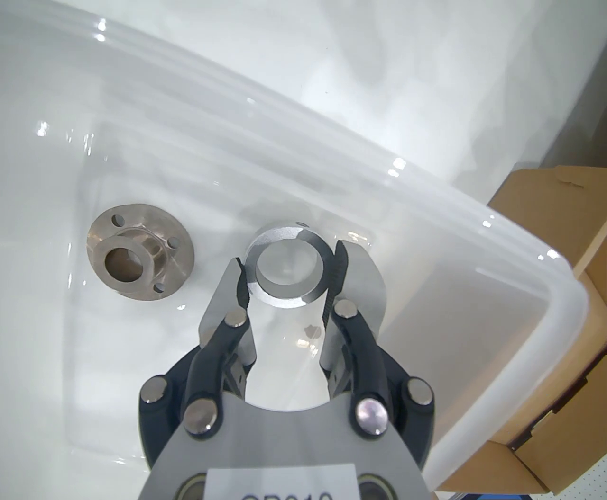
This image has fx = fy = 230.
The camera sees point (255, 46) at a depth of 11 centimetres.
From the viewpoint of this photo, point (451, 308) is 13 centimetres away.
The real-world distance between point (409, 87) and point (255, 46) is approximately 9 centimetres.
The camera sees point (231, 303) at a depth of 9 centimetres.
